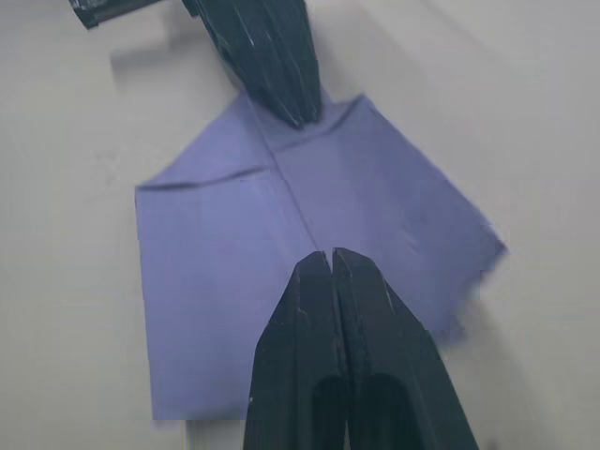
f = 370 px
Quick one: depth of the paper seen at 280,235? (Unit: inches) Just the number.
4.4
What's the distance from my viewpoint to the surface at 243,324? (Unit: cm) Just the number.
9.6
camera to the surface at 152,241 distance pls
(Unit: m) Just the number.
0.112
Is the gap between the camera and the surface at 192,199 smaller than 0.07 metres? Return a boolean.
False
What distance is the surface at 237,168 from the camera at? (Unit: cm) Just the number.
12.7
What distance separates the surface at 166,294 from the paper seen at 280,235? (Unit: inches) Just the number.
1.5
